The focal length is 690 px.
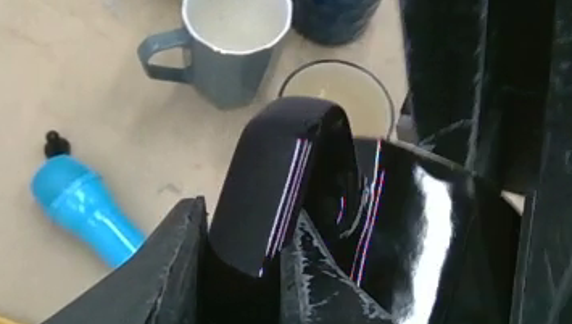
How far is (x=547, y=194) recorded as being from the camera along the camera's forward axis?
0.151 meters

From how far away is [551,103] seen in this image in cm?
14.5

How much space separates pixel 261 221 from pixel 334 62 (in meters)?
0.524

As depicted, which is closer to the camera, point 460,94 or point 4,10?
point 460,94

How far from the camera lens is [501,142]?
7.02 inches

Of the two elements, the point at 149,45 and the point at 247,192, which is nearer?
the point at 247,192

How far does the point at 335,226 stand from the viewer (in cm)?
14.6

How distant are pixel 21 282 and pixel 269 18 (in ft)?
0.896

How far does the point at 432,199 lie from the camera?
157 mm

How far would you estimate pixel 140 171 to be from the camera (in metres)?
0.570

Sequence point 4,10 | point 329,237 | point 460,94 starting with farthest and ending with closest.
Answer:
1. point 4,10
2. point 460,94
3. point 329,237

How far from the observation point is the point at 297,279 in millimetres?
101

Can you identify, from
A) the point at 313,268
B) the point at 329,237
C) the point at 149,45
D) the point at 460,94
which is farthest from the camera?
the point at 149,45

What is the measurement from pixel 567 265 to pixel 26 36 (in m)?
0.554

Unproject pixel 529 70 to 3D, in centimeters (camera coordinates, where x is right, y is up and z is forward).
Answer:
(6.0, 2.3, 16.9)

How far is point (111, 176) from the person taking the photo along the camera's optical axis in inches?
22.24

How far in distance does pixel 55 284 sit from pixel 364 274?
0.425 meters

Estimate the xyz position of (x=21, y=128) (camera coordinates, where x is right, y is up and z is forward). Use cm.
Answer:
(-21.9, 2.8, 57.0)

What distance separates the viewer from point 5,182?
0.550 metres

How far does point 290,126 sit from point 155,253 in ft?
0.120

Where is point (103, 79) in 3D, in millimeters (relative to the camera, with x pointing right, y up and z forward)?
(-159, 72, 599)

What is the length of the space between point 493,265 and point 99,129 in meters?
0.469
